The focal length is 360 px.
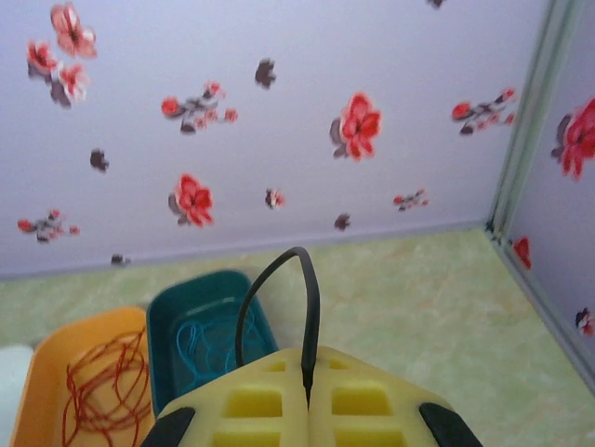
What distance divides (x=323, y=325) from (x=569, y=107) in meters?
0.488

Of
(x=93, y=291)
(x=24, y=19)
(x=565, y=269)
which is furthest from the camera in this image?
(x=93, y=291)

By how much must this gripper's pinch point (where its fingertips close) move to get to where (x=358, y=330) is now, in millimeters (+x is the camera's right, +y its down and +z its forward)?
(89, 127, 468)

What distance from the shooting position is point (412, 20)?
517 mm

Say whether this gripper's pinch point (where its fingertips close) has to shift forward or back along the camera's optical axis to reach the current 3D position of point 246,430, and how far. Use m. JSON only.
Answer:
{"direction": "back", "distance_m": 0.034}

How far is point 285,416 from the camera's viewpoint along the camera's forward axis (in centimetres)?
6.1

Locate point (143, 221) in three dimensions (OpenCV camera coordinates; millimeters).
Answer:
(-310, -6, 715)

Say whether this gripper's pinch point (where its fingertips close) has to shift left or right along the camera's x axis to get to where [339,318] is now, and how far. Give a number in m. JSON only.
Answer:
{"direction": "right", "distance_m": 0.062}

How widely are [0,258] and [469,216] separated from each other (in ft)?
3.223

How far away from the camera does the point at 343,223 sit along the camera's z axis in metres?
0.737

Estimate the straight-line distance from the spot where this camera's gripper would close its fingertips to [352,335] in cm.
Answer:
48.7

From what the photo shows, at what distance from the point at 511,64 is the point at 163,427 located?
0.673 meters

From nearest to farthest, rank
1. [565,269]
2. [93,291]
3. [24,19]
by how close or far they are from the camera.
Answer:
[24,19] < [565,269] < [93,291]

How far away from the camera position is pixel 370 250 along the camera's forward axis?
69.4 cm

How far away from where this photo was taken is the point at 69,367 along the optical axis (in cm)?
54.9

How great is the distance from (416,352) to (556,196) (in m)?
0.337

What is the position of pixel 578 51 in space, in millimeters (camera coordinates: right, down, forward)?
(385, -238, 496)

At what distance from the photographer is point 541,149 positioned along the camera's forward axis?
59.3cm

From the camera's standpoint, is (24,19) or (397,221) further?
(397,221)

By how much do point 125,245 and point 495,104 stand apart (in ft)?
2.449

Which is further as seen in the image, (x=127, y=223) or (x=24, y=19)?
(x=127, y=223)

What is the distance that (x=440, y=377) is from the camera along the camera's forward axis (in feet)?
1.600

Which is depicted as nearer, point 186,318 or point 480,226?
point 186,318

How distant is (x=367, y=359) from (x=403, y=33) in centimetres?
47.8

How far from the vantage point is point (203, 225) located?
0.727 meters

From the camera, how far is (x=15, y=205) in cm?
68.0

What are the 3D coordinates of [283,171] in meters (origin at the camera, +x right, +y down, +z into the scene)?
(-0.031, -0.095, 0.660)
